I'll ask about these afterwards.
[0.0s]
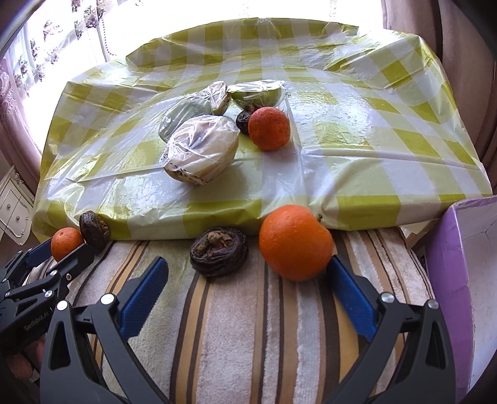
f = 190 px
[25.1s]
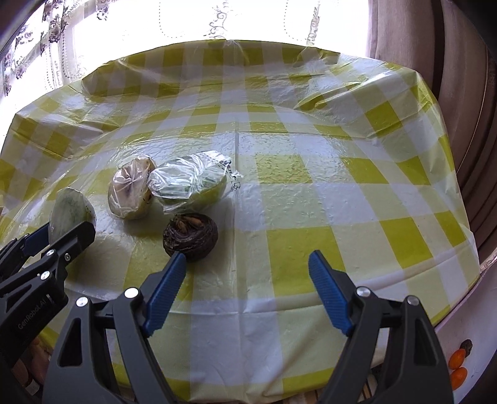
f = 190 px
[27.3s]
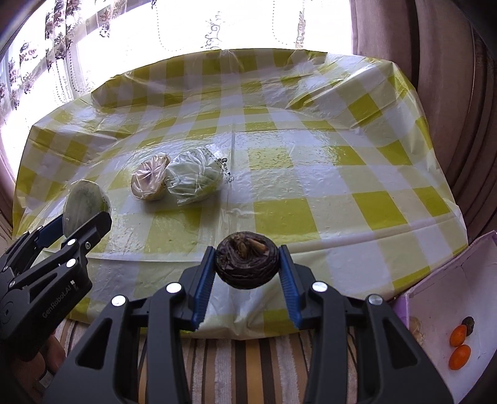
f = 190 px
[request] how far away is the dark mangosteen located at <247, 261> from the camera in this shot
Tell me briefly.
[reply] 105 mm, roughly.
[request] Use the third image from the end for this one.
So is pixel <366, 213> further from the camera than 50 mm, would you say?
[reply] yes
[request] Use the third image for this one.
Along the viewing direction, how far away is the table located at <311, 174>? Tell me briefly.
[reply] The depth is 226 mm.
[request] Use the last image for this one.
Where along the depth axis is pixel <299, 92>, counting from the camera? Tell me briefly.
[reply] I'd say 405 mm.
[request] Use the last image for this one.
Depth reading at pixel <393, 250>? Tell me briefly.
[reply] Its depth is about 141 mm.
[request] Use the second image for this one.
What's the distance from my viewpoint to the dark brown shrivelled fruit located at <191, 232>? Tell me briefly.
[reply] It's roughly 124 mm from the lens.
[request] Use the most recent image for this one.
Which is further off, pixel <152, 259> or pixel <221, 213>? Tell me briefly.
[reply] My answer is pixel <221, 213>.
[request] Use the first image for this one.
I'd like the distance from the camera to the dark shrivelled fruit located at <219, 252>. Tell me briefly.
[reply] The camera is 110 mm from the dark shrivelled fruit located at <219, 252>.
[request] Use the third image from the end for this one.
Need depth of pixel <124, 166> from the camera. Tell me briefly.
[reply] The depth is 195 mm.
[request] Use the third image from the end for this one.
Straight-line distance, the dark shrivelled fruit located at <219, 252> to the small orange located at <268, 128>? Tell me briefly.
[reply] Around 102 mm, point to point.
